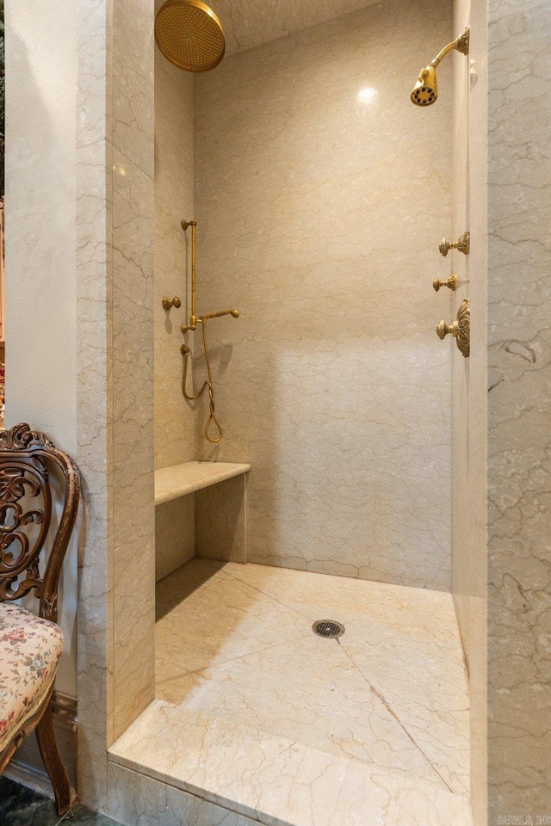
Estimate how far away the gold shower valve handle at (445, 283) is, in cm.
160.4
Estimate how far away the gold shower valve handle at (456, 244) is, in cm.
122.6
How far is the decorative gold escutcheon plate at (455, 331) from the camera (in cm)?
118.4
